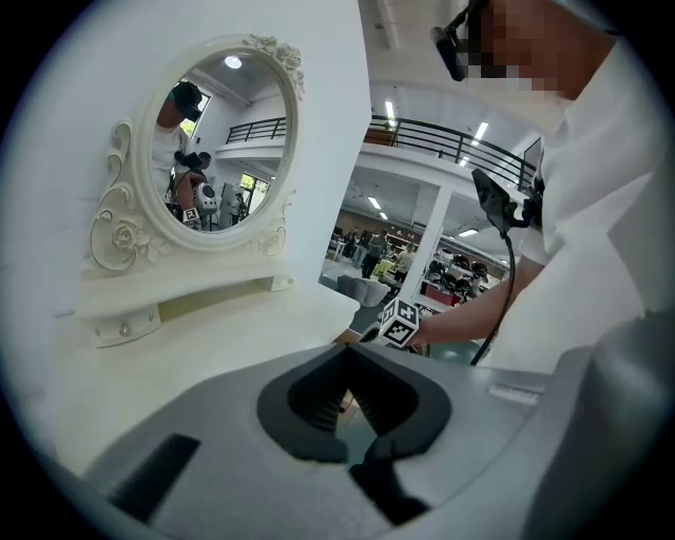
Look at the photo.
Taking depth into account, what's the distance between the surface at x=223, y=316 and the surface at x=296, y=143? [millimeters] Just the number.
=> 665
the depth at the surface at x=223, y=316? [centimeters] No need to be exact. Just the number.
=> 38
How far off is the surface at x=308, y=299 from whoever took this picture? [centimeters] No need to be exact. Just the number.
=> 67
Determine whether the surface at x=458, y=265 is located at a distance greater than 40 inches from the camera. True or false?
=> true
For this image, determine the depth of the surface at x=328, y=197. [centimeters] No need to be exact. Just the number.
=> 99
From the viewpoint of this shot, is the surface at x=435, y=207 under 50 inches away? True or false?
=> false
